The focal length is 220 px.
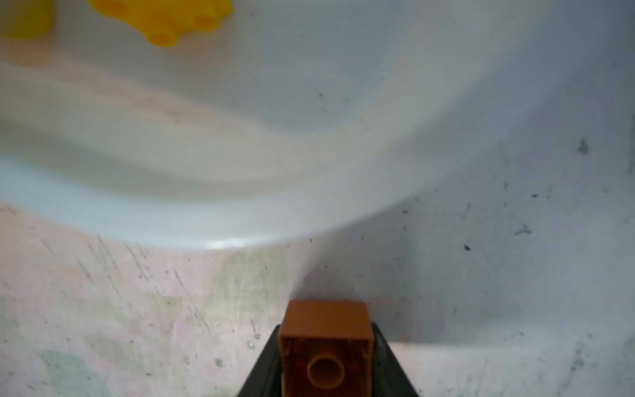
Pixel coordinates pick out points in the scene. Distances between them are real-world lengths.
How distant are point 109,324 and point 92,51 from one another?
11.6 centimetres

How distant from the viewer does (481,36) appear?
0.238ft

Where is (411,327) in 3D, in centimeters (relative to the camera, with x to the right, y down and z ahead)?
(3.8, 4.7, 9.5)

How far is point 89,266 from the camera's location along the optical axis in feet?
0.350

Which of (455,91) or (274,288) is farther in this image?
(274,288)

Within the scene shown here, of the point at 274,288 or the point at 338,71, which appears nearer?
the point at 338,71

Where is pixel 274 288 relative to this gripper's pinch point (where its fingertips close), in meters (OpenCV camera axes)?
(-0.020, -0.017, 0.004)

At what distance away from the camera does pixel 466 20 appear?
0.236ft

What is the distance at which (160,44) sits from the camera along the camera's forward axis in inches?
3.05

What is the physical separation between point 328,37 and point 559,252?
0.363 feet

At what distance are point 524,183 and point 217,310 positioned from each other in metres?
0.134

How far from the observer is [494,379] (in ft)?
0.311

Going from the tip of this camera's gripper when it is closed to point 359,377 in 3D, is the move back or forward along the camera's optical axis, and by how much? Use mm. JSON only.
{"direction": "back", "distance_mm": 18}

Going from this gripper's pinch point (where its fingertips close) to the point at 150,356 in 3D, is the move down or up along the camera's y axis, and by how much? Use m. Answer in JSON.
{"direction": "down", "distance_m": 0.020}

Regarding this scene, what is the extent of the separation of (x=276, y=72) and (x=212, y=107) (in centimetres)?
2.8

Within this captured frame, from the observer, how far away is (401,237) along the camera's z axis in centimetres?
8.8

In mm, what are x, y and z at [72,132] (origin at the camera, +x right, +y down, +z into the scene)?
(-106, -30, 95)

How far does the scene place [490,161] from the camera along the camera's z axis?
0.262ft

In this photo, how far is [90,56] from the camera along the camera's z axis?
86 millimetres

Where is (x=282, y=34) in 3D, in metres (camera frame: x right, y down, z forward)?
(-0.014, -0.056, 0.077)

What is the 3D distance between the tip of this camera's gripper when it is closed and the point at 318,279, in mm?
22

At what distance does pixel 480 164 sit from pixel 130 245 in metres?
0.149

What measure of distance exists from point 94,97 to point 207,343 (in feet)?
0.363

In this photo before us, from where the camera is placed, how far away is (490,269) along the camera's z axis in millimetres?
87
